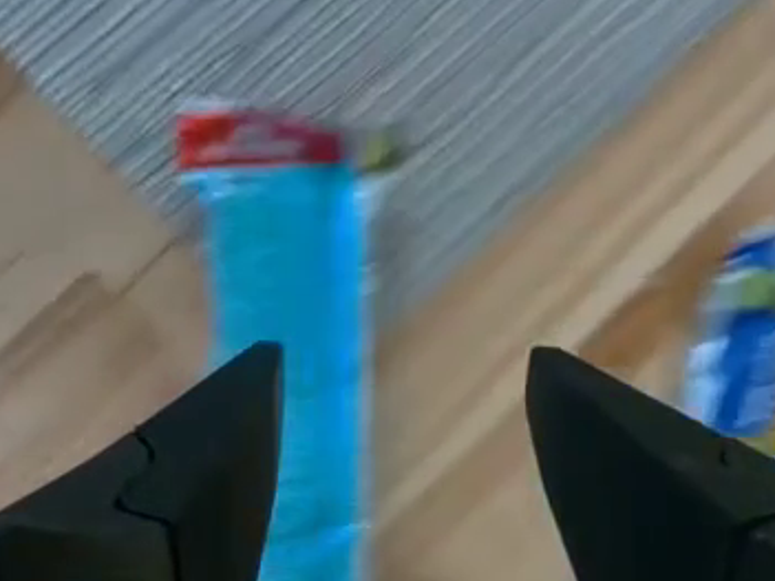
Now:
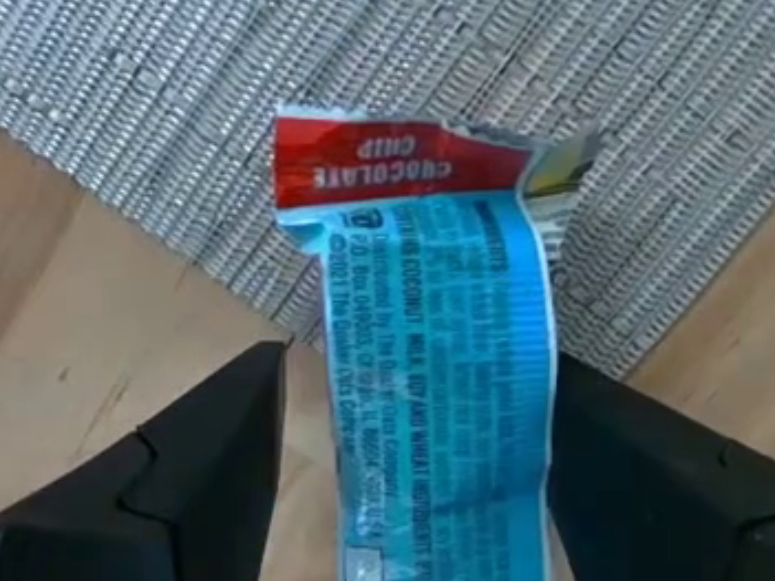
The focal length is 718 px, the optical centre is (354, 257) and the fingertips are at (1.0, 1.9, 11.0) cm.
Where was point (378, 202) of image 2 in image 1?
[251, 168]
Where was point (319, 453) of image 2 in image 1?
[177, 337]
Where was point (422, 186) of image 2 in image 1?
[281, 159]
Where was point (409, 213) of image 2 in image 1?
[272, 178]
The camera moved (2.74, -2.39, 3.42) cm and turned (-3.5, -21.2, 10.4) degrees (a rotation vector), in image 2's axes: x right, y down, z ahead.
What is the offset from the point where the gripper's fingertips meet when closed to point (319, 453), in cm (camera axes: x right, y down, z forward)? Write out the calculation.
Same point in image 1: (177, 337)
Lens distortion: small
With the camera's turn undone = (177, 337) rotated by (3.5, 21.2, -10.4) degrees = (458, 297)
Parallax in y = 297 − 453 = -156 px
Pixels from centre = 297 − 257 = 40 px
Depth = (focal length × move down − pixels from centre × move ahead) ÷ parallax = (718 × (-2.39) − 40 × 3.42) ÷ (-156) = (-1716.02 − 136.8) ÷ (-156) = -1852.82 ÷ (-156) = 11.9 cm
Right of the camera = (x − centre x) × depth ÷ focal length = (319 − 354) × 11.9 ÷ 718 = -0.6 cm
Down from the camera = (y − centre y) × depth ÷ focal length = (453 − 257) × 11.9 ÷ 718 = 3.2 cm
From the fingertips = (right, down, depth) − fingertips = (-0.6, 3.2, 11.9) − (1.0, 1.9, 11.0) = (-1.6, 1.3, 0.9) cm
Would the fingertips close on that exact spot? maybe
